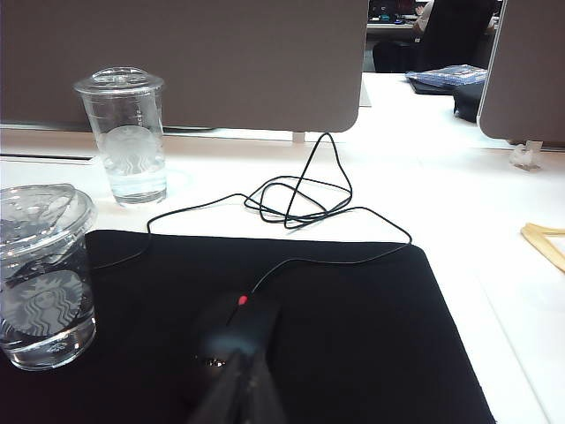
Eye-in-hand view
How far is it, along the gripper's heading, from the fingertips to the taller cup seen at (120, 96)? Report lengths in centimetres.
36.0 cm or so.
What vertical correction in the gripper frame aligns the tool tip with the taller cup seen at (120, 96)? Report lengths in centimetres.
Shift 3.8 cm down.
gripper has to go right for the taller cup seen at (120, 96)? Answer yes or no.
no
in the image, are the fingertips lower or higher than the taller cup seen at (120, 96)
The fingertips are lower in the image.
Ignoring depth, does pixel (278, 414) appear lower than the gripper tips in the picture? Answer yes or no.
Yes.
